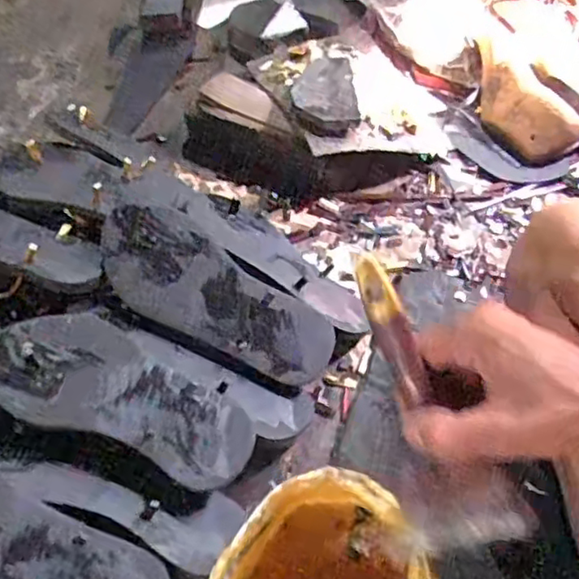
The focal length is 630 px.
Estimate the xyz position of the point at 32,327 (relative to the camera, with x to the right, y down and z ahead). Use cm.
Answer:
(-22.1, 3.1, 58.9)

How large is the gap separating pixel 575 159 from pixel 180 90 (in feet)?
1.799

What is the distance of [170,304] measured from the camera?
60.9cm

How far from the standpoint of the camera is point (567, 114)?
0.691 meters

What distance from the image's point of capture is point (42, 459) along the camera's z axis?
1.814 feet

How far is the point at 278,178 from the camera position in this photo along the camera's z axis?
75.4 cm

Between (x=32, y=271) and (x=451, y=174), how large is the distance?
46.1 centimetres

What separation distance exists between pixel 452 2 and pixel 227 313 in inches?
21.26

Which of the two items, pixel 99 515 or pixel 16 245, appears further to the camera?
pixel 16 245

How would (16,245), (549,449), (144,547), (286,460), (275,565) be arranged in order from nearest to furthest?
(549,449)
(275,565)
(144,547)
(286,460)
(16,245)

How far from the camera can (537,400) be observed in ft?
1.111

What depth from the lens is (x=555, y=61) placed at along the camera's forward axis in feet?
2.385

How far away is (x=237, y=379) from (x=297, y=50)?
0.464m

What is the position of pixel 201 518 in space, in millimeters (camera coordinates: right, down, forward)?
(-67, 180, 536)

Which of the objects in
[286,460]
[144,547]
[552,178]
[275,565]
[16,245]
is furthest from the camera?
[552,178]

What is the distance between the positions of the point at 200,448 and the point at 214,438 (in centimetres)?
1.3

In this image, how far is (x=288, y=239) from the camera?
27.57 inches

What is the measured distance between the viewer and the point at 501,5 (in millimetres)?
785

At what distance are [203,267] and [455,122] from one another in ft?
1.253

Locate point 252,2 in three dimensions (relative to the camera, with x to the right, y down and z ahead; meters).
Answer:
(-0.059, -0.456, 0.979)

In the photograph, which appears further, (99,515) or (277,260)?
(277,260)

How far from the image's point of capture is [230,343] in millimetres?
588

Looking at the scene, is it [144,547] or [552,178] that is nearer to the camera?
[144,547]
